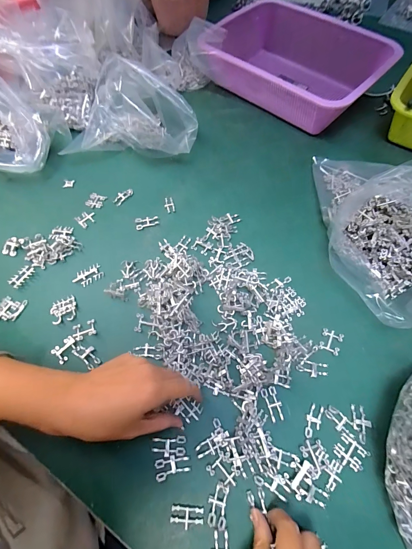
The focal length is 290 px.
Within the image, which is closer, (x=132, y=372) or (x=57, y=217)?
(x=132, y=372)

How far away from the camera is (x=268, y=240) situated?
407 mm

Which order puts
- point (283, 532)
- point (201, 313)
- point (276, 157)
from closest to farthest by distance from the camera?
point (283, 532)
point (201, 313)
point (276, 157)

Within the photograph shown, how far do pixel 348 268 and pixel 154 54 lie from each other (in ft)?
1.694

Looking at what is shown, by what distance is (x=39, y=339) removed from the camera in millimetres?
347

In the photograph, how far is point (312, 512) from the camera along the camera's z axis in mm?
272

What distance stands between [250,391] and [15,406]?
0.219 metres

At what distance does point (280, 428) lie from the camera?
0.302m

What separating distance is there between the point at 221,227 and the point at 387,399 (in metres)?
0.280

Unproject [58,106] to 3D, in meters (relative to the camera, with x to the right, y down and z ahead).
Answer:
(-0.267, -0.307, 0.505)

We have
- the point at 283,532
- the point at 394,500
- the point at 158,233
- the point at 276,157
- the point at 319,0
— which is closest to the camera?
the point at 283,532

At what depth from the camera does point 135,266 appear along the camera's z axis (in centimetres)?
39.0

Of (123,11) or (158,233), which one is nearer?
(158,233)

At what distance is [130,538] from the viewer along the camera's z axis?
268mm

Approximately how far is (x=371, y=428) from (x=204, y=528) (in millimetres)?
187

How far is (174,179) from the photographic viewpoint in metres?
0.458

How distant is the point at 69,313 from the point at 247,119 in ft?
1.435

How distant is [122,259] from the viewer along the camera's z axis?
0.395 m

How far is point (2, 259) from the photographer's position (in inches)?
15.57

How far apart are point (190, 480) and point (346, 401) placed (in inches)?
6.99

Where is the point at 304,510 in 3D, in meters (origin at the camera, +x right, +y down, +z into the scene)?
(0.090, 0.215, 0.272)

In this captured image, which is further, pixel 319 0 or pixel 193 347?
pixel 319 0

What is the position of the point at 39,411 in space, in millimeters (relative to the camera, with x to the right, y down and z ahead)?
(-141, 115, 245)
